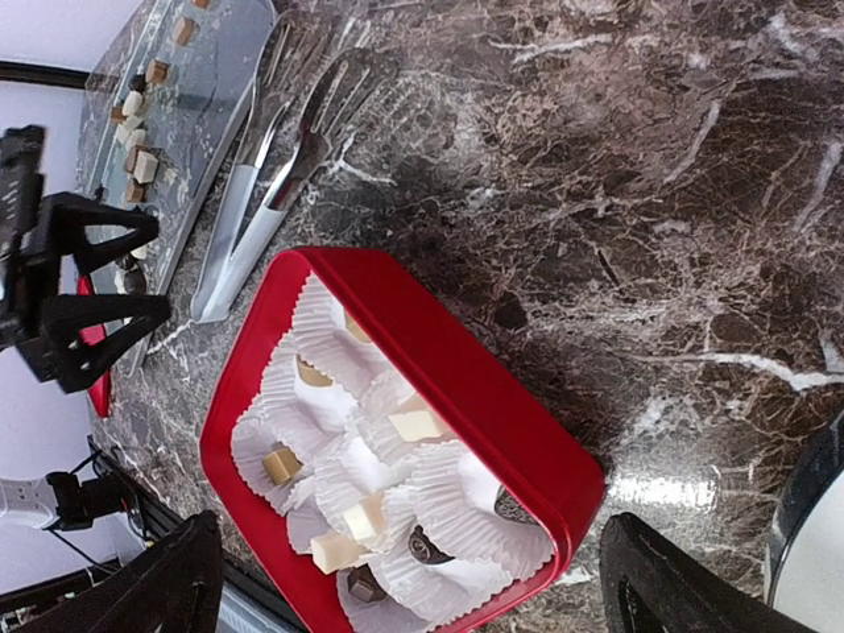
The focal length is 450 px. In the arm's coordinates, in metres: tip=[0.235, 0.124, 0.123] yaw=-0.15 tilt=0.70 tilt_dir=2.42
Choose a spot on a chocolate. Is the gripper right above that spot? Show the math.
Chocolate: at (426, 553)
Spot straight below the gripper: (551, 427)
Gap right in the picture ≈ -0.061 m
Gap up in the picture ≈ -0.083 m
Picture right, in the arm's axes = (cos(yaw), sin(yaw)) = (cos(-0.15), sin(-0.15)) = (0.989, -0.149)
Picture up, in the arm's axes = (-sin(yaw), cos(yaw)) = (0.149, 0.989)
Move = gap right * picture right + gap up * picture up = -0.061 * (0.989, -0.149) + (-0.083) * (0.149, 0.989) = (-0.073, -0.073) m
New position = tip + move = (0.235, 0.124) + (-0.073, -0.073) = (0.162, 0.051) m
Length of the move = sqrt((-0.073)^2 + (-0.073)^2) = 0.103 m
Lined up (within 0.02 m)? 0.103 >= 0.02, so no
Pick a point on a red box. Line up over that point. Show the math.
Red box: at (522, 445)
Spot straight below the gripper: (551, 427)
Gap right in the picture ≈ -0.006 m
Gap up in the picture ≈ -0.003 m
Picture right, in the arm's axes = (cos(yaw), sin(yaw)) = (cos(-0.15), sin(-0.15)) = (0.989, -0.149)
Picture up, in the arm's axes = (-sin(yaw), cos(yaw)) = (0.149, 0.989)
Move = gap right * picture right + gap up * picture up = -0.006 * (0.989, -0.149) + (-0.003) * (0.149, 0.989) = (-0.006, -0.002) m
New position = tip + move = (0.235, 0.124) + (-0.006, -0.002) = (0.229, 0.122) m
Length of the move = sqrt((-0.006)^2 + (-0.002)^2) = 0.006 m
Lined up before moving (within 0.02 m)? 0.006 < 0.02, so yes
